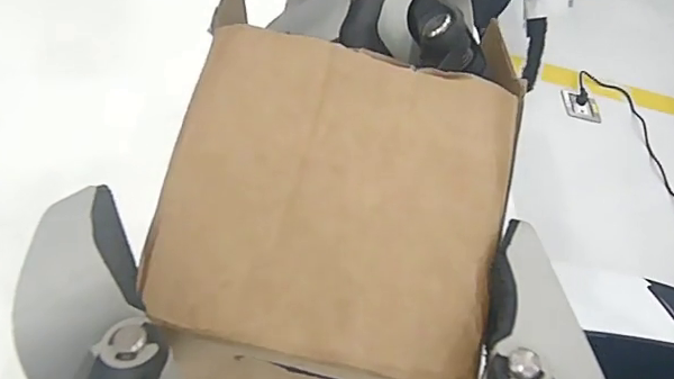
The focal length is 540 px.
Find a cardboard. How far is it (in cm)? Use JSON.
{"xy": [319, 252], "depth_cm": 10.8}
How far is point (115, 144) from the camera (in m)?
0.445
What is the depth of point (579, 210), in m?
1.450
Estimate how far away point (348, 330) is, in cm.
10.3
